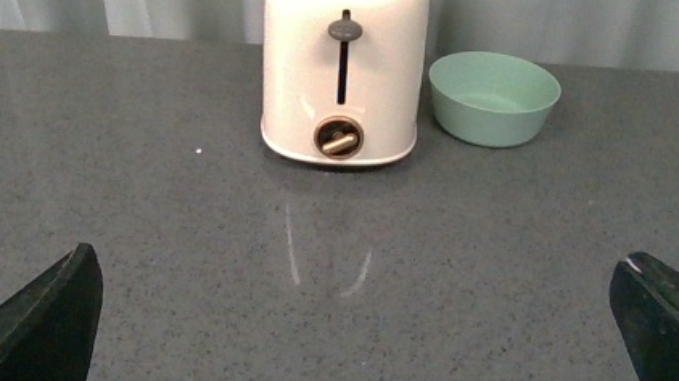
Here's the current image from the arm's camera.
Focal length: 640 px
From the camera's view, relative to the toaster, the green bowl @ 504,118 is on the right.
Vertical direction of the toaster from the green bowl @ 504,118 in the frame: up
